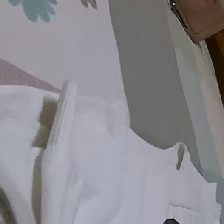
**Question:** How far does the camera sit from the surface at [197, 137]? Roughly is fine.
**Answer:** Along the camera's viewing axis, the surface at [197, 137] is 513 mm out.

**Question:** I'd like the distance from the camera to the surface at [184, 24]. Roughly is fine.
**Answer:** The surface at [184, 24] lies at roughly 783 mm from the camera.

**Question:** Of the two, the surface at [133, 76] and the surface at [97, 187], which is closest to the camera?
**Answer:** Of the two, the surface at [133, 76] and the surface at [97, 187], the one nearest the camera is the surface at [97, 187].

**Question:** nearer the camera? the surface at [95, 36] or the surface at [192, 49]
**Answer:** Of the surface at [95, 36] and the surface at [192, 49], the camera is closer to the surface at [95, 36].

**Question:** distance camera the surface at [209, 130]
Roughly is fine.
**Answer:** The distance between the camera and the surface at [209, 130] comes out to 618 mm.

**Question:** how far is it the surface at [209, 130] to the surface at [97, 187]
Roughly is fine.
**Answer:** The estimated distance from the surface at [97, 187] to the surface at [209, 130] is 486 mm.

